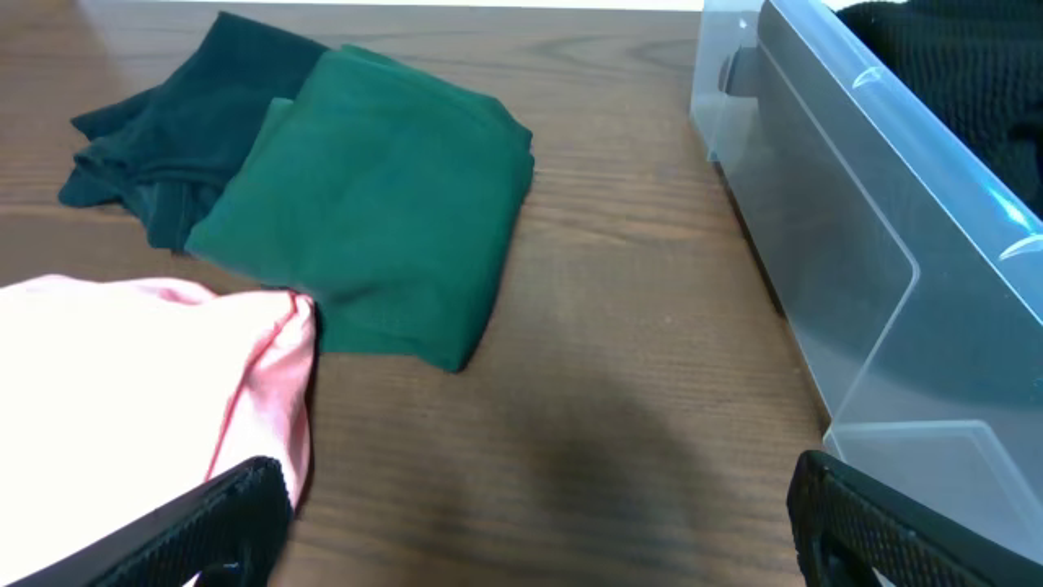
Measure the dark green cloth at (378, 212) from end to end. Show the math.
True span ≈ 12.3 cm
Edge pixels: (247, 163), (502, 259)
Apparent span = √((502 − 247)² + (259 − 163)²) = 272 px
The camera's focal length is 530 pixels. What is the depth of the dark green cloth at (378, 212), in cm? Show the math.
Depth = focal length × true span / apparent span = 530 × 12.3 / 272 = 24.0 cm
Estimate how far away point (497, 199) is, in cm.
28.3
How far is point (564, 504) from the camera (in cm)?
21.3
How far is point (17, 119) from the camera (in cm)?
40.9
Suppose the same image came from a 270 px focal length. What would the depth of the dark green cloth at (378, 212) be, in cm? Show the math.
Depth = focal length × true span / apparent span = 270 × 12.3 / 272 = 12.2 cm
